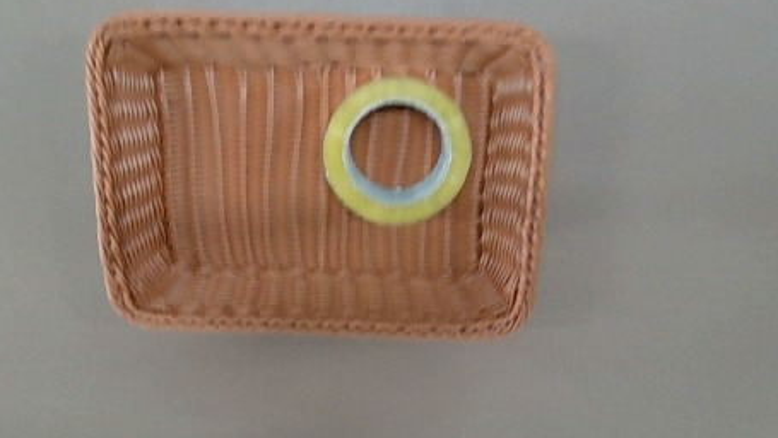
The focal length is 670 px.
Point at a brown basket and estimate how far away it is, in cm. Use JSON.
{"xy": [226, 231], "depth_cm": 57.2}
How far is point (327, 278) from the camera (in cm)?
57.6
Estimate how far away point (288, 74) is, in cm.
53.6
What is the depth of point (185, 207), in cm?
56.7
